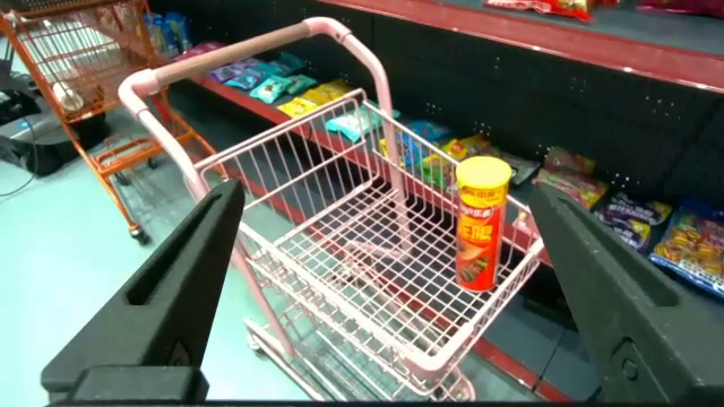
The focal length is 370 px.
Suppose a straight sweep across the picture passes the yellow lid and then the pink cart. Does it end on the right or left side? Left
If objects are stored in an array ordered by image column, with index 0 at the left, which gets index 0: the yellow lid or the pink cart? The pink cart
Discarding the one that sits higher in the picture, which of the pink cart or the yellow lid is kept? The yellow lid
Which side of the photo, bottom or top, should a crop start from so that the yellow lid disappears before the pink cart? Bottom
